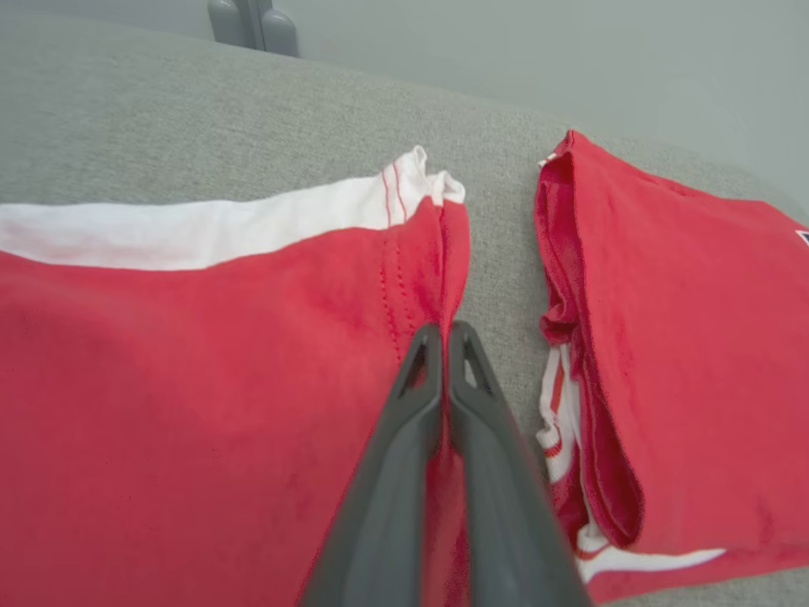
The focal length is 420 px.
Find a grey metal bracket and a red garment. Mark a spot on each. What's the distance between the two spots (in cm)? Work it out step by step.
Grey metal bracket: at (254, 26), depth ≈ 51.0 cm
Red garment: at (745, 464), depth ≈ 14.2 cm
Offset across the image ≈ 51.9 cm
Depth offset = 51.0 - 14.2 = 36.8 cm
Total distance = √(offset across the image² + depth offset²) = √(51.9² + 36.8²) = 63.6 cm
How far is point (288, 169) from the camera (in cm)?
19.9
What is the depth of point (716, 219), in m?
0.197
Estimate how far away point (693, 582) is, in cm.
13.9
